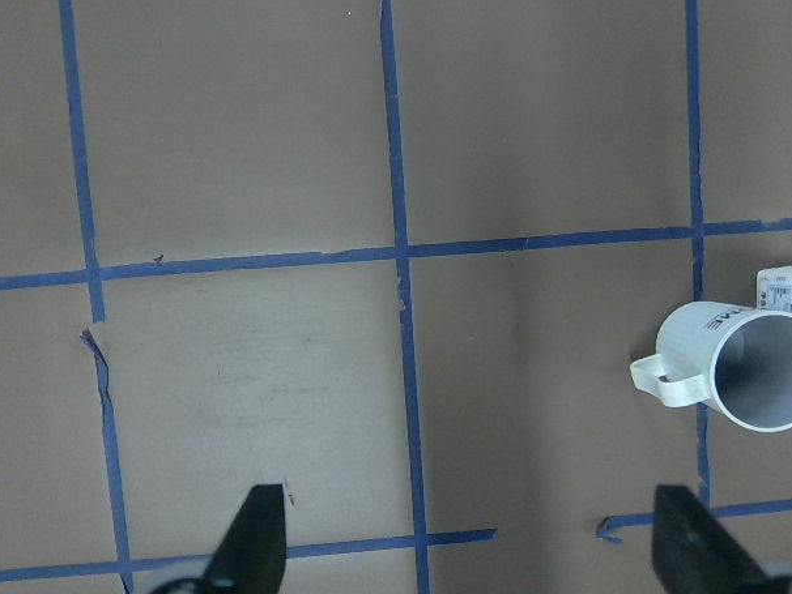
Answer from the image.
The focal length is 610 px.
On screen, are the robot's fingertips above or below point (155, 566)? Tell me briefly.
In the photo, the robot's fingertips are above point (155, 566).
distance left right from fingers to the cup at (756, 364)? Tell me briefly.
Around 24.6 cm to the right.
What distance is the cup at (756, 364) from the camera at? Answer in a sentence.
It's 46.8 cm away.
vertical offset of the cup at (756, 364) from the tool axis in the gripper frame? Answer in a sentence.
It's 4.0 cm down.
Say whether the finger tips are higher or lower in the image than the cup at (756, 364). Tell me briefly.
In the image, the finger tips appear lower than the cup at (756, 364).
